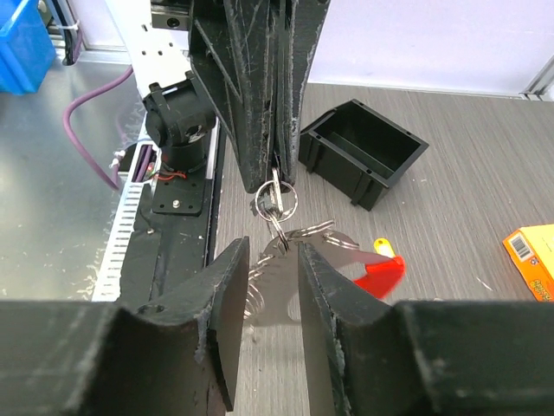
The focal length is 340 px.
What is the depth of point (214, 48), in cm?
14.6
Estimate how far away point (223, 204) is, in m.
0.502
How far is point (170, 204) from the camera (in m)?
0.483
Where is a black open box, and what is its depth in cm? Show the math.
Position in the image: (363, 152)
Opposite edges: (332, 184), (381, 115)
Size in pixels = √((381 − 332)² + (184 − 115)²) = 85 px
Actual size ≈ 13.2 cm
Distance = focal length × actual size / size in pixels = 340 × 13.2 / 85 = 52.8 cm
